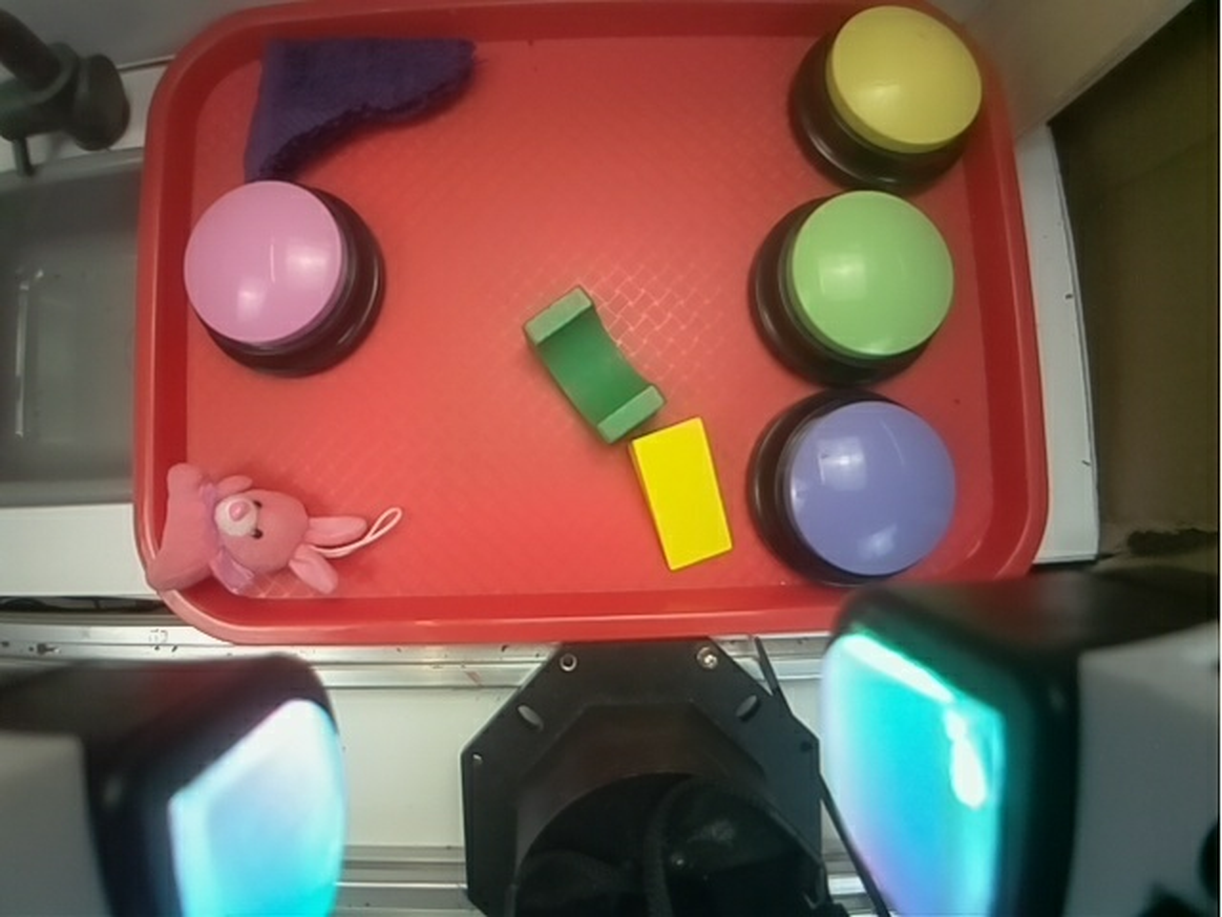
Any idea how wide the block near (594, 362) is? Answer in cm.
3.0

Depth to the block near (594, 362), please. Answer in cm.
27.0

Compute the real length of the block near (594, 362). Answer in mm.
60

